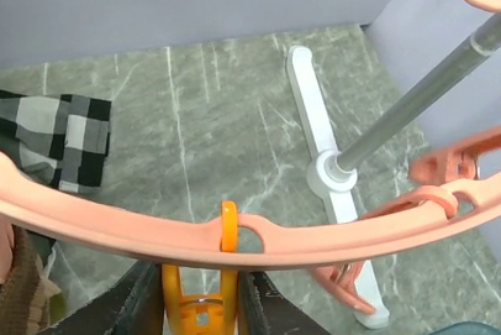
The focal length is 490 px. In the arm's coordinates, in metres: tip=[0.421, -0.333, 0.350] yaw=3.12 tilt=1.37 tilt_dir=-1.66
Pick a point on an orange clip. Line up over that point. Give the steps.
Orange clip: at (198, 318)
Where the gripper would land: (203, 264)
Gap right in the image ≈ -0.002 m
Gap up in the image ≈ -0.017 m
Image right, in the arm's axes = (cos(yaw), sin(yaw)) = (cos(3.12), sin(3.12)) = (-1.000, 0.022)
Image up, in the arm's axes = (-sin(yaw), cos(yaw)) = (-0.022, -1.000)
Move = gap right × image right + gap up × image up = -0.002 × (-1.000, 0.022) + (-0.017) × (-0.022, -1.000) = (0.002, 0.017) m
Target = tip + move = (0.421, -0.333) + (0.002, 0.017) = (0.423, -0.316) m
Length of the move = √(0.002² + 0.017²) = 0.017 m
Already lined up (within 0.02 m)? 0.017 < 0.02, so yes
